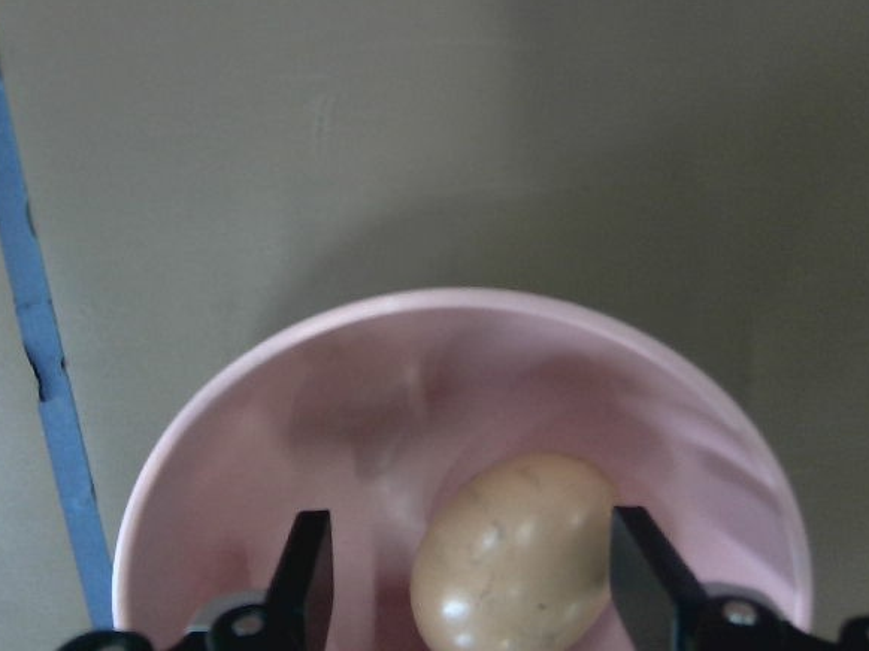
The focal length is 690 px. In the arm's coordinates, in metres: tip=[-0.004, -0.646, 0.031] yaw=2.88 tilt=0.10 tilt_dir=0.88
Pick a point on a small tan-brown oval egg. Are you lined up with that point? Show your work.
Small tan-brown oval egg: pixel (508, 577)
Where the gripper would land: (468, 542)
Gap right in the picture ~ 0.008 m
Gap up in the picture ~ -0.003 m
Picture right, in the arm's axes = (cos(yaw), sin(yaw)) = (cos(2.88), sin(2.88)) = (-0.966, 0.259)
Picture up, in the arm's axes = (-sin(yaw), cos(yaw)) = (-0.259, -0.966)
Move = gap right * picture right + gap up * picture up = 0.008 * (-0.966, 0.259) + (-0.003) * (-0.259, -0.966) = (-0.007, 0.005) m
Target = tip + move = (-0.004, -0.646) + (-0.007, 0.005) = (-0.011, -0.641) m
Length of the move = sqrt((-0.007)**2 + 0.005**2) = 0.009 m
Lined up (within 0.02 m)? 0.009 < 0.02, so yes
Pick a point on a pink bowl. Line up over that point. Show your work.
Pink bowl: pixel (362, 412)
Where the gripper would land: (468, 542)
Gap right in the picture ~ -0.026 m
Gap up in the picture ~ 0.027 m
Picture right, in the arm's axes = (cos(yaw), sin(yaw)) = (cos(2.88), sin(2.88)) = (-0.966, 0.259)
Picture up, in the arm's axes = (-sin(yaw), cos(yaw)) = (-0.259, -0.966)
Move = gap right * picture right + gap up * picture up = -0.026 * (-0.966, 0.259) + 0.027 * (-0.259, -0.966) = (0.018, -0.033) m
Target = tip + move = (-0.004, -0.646) + (0.018, -0.033) = (0.014, -0.679) m
Length of the move = sqrt(0.018**2 + (-0.033)**2) = 0.038 m
Lined up already (within 0.02 m)? 0.038 >= 0.02, so no
